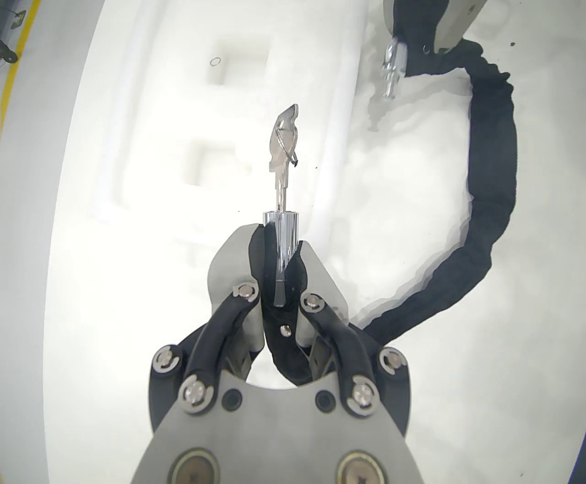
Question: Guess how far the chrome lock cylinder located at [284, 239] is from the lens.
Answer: Close to 10.9 centimetres.

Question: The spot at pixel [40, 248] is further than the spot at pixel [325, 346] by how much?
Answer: That's about 14.8 centimetres.

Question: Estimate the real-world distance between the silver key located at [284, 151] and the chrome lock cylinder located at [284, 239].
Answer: ~4.3 centimetres

